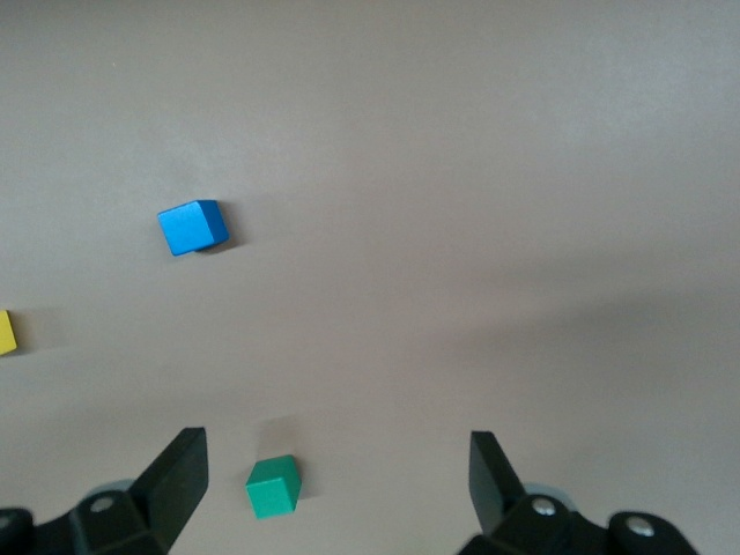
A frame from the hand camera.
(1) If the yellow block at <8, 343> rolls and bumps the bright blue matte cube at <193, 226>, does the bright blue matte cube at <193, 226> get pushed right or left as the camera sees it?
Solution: right
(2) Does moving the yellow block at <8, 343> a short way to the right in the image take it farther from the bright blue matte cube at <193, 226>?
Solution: no
